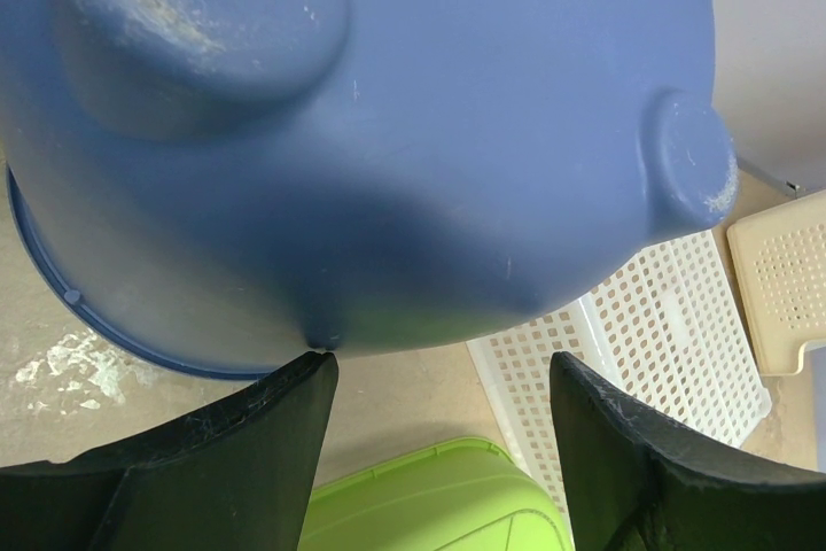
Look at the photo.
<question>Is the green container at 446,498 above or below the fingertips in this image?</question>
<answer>Below</answer>
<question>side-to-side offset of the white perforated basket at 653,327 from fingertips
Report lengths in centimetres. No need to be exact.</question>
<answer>Right: 15 centimetres</answer>
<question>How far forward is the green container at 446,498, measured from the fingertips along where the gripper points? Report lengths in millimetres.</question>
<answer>Approximately 23 millimetres</answer>
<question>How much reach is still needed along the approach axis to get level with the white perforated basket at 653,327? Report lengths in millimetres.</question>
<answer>Approximately 147 millimetres</answer>
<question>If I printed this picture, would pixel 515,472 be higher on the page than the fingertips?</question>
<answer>No</answer>
